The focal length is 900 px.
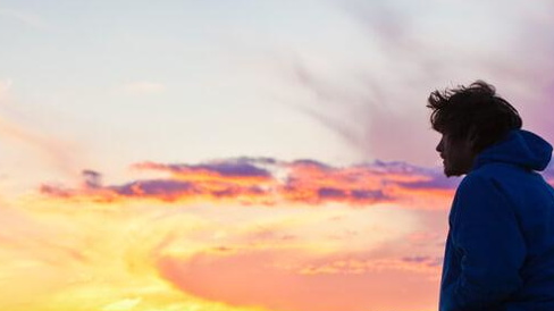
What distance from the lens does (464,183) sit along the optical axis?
642cm

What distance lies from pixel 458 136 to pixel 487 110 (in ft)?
0.96

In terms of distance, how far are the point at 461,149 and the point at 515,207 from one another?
801 mm

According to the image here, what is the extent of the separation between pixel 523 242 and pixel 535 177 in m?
0.72

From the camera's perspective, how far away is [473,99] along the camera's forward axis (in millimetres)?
6918

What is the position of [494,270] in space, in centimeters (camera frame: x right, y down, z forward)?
(146, 77, 606)

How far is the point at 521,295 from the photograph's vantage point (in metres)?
6.30

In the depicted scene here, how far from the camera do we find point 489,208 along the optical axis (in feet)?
20.4

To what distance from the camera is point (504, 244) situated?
20.1ft

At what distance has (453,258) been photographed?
660 centimetres

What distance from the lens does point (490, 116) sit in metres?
6.86

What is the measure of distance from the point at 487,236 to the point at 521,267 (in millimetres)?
367

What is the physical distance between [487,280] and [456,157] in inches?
47.7

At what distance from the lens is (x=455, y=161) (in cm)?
697

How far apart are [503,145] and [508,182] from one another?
428 millimetres

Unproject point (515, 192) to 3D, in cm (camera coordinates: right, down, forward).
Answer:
(167, 26, 633)

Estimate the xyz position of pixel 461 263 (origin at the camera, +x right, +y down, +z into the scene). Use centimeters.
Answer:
(129, 76, 630)

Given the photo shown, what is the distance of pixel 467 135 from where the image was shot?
6.91 metres
